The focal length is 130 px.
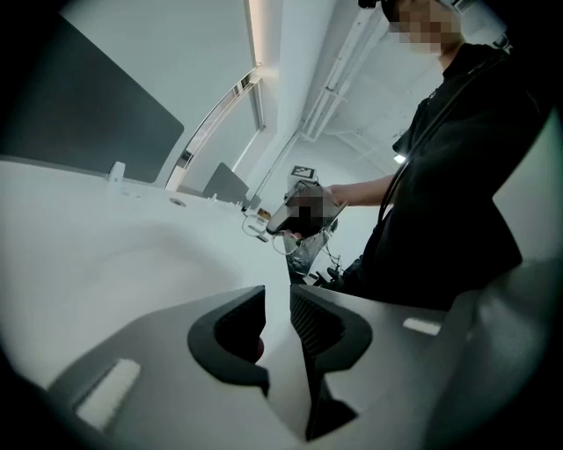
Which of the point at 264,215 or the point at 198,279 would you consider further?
the point at 264,215

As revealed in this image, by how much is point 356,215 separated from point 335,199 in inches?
142.67

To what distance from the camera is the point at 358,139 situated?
8.843 ft

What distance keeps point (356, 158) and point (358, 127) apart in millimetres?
1016

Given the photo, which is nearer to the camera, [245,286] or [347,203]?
[245,286]

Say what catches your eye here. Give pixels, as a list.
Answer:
- glasses (261, 235)

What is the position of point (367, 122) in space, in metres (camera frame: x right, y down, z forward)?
(1.848, -2.122, 2.066)

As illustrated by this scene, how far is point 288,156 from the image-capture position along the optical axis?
10.059 ft

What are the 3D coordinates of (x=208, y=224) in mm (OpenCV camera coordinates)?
(-247, 3, 436)

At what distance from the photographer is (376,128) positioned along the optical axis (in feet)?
6.738

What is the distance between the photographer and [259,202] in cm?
266.9

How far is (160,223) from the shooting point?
23.9 cm

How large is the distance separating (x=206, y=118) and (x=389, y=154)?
12.384 feet

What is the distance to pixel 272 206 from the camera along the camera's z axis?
10.222 ft

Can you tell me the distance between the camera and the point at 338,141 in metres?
3.143

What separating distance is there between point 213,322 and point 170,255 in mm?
196

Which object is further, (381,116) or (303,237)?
(381,116)

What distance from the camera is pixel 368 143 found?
2.635 metres
